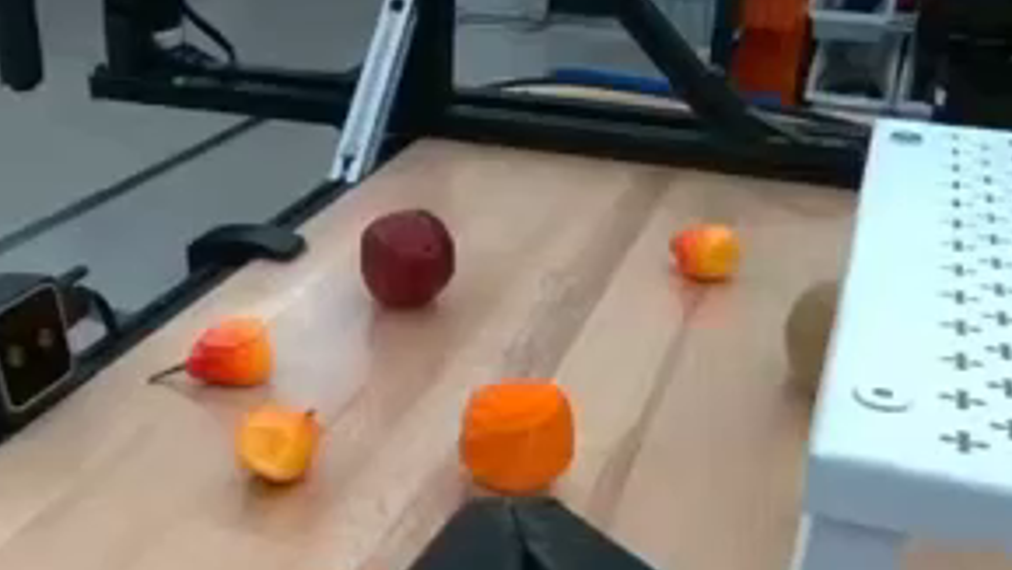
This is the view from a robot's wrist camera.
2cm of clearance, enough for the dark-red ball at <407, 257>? no
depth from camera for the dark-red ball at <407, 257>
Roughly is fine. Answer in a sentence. That's 54cm.
